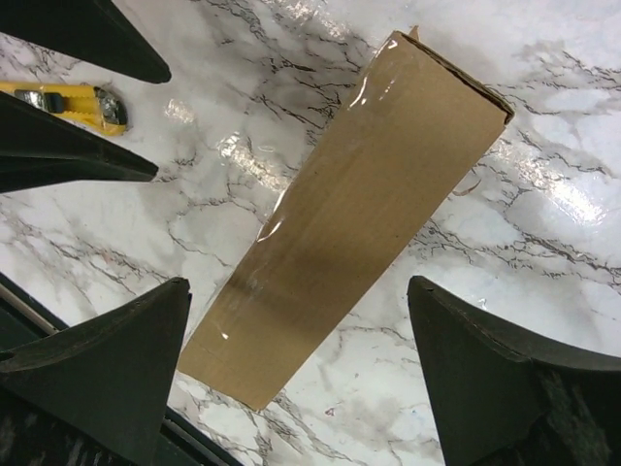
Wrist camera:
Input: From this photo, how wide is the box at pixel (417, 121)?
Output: 5cm
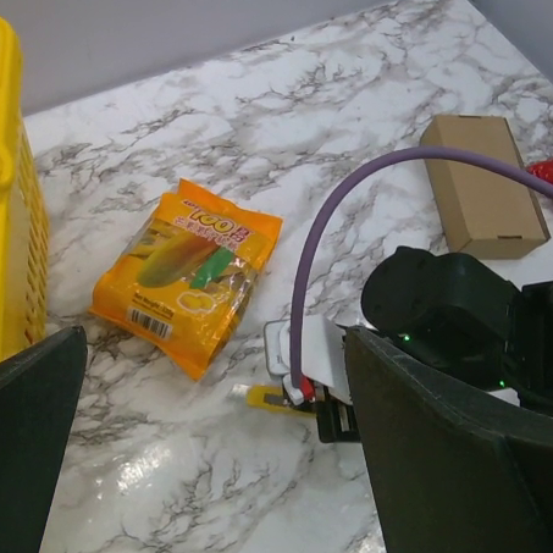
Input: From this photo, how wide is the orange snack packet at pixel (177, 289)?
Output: 13cm
